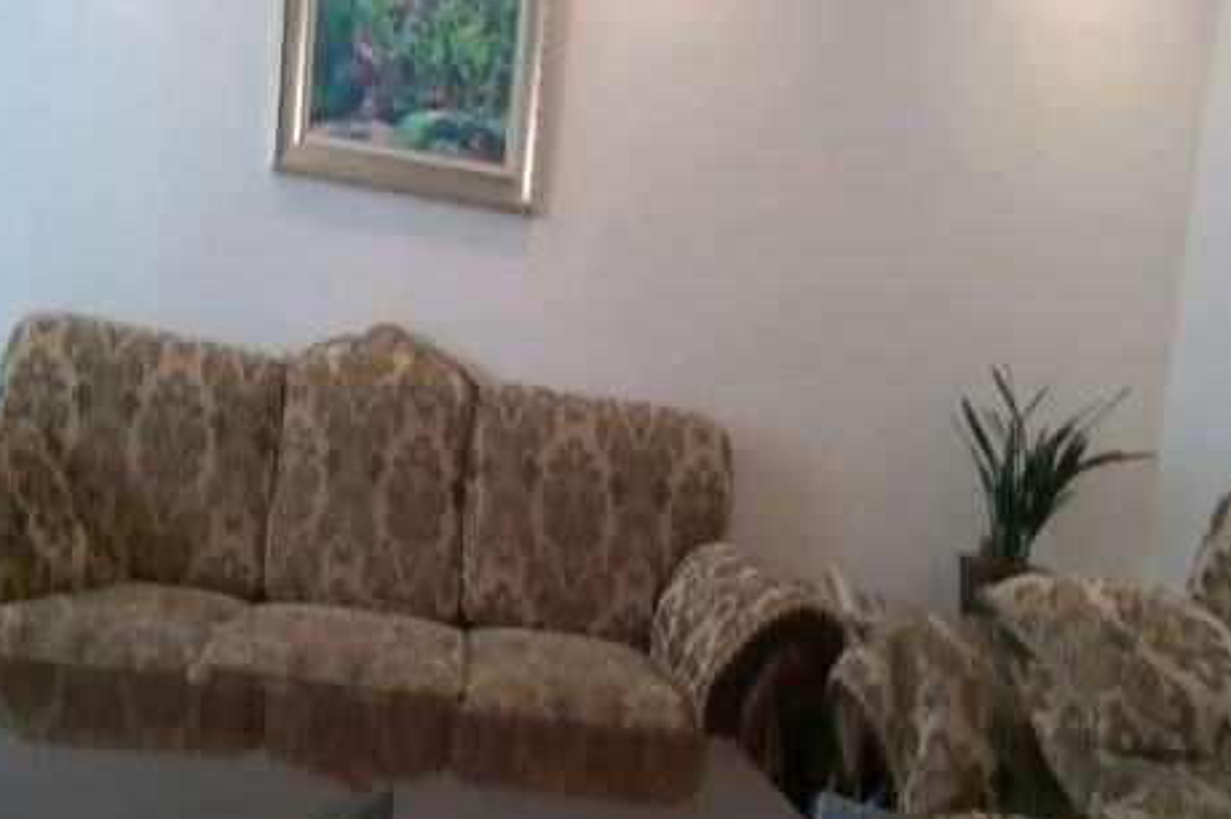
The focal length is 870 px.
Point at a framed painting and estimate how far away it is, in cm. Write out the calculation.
Location: (416, 44)
Edges: (284, 33), (543, 54)
Apparent span = √((543 - 284)² + (54 - 33)²) = 260 px
Physical span ≈ 78.9 cm
Distance from the camera = focal length × physical span / apparent span = 870 × 78.9 / 260 = 264.0 cm
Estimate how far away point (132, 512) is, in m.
2.348
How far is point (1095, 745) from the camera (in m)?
1.489
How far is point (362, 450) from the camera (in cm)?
245.4
